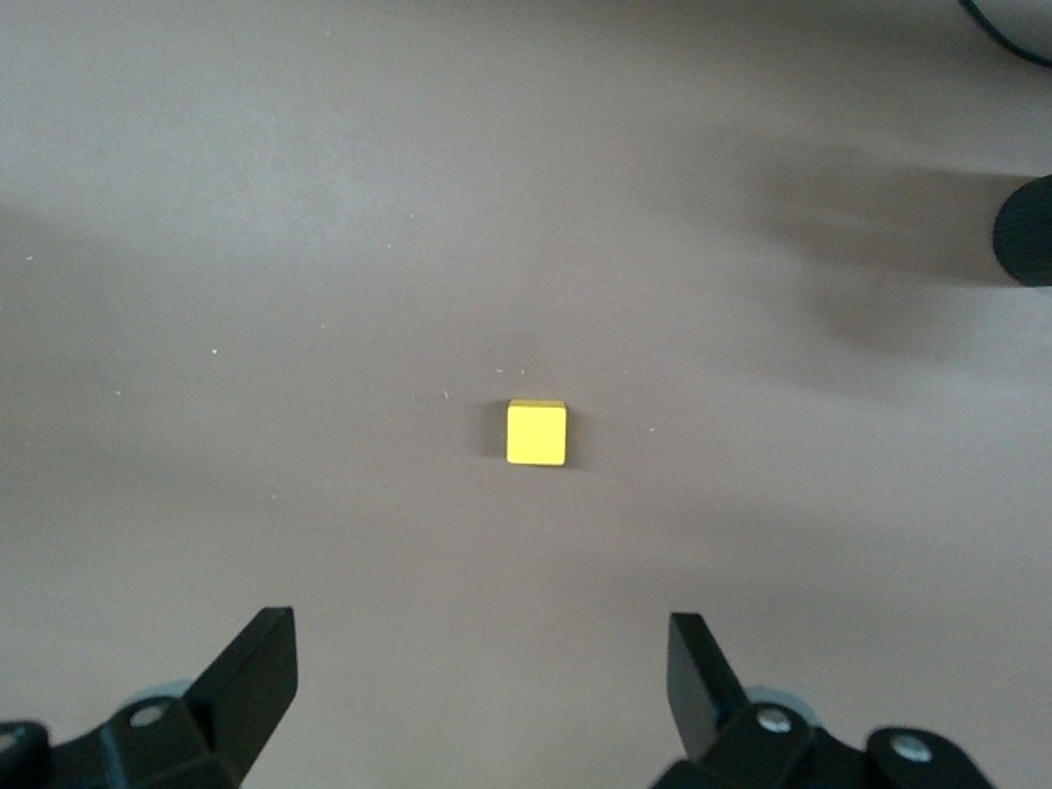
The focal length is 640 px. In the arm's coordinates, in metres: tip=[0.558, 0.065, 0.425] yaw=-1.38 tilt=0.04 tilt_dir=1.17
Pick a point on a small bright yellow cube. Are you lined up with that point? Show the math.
Small bright yellow cube: pixel (535, 419)
Going straight down, the gripper lands at: (527, 425)
Offset right in the picture: about 0.007 m
Offset up in the picture: about 0.005 m
Picture right, in the arm's axes = (cos(yaw), sin(yaw)) = (cos(-1.38), sin(-1.38)) = (0.190, -0.982)
Picture up, in the arm's axes = (-sin(yaw), cos(yaw)) = (0.982, 0.190)
Move = offset right * picture right + offset up * picture up = 0.007 * (0.190, -0.982) + 0.005 * (0.982, 0.190) = (0.006, -0.006) m
Target = tip + move = (0.558, 0.065) + (0.006, -0.006) = (0.564, 0.059) m
Distance to move = sqrt(0.006^2 + (-0.006)^2) = 0.008 m
Lined up (within 0.02 m)? 0.008 < 0.02, so yes
